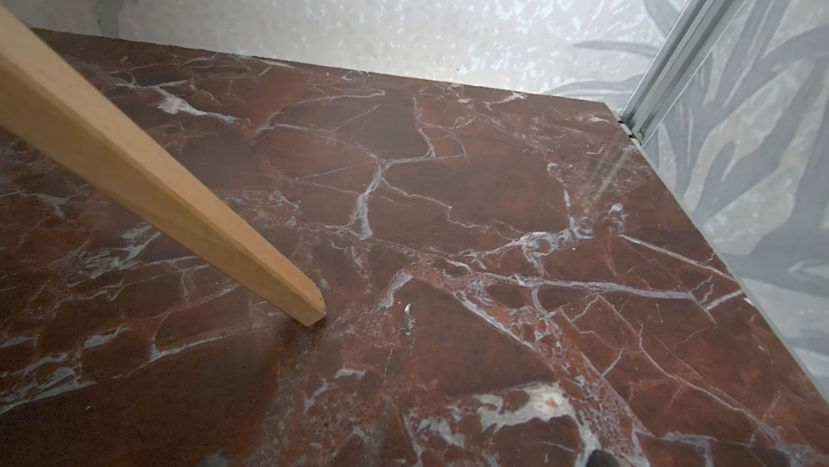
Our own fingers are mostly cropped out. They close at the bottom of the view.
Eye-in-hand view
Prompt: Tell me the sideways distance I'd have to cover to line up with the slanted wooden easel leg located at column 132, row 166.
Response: Maybe 76 mm to the left.

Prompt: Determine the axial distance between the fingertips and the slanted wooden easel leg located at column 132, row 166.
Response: 35 mm along the approach axis.

